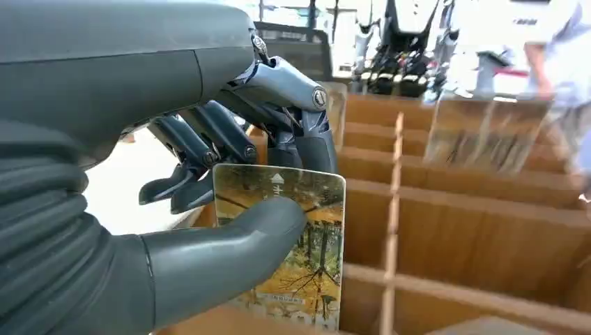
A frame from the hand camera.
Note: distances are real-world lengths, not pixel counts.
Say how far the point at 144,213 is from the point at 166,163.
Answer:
Around 7 inches, point to point.
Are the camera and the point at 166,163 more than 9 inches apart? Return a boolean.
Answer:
true
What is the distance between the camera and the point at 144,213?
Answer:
Around 10 inches.
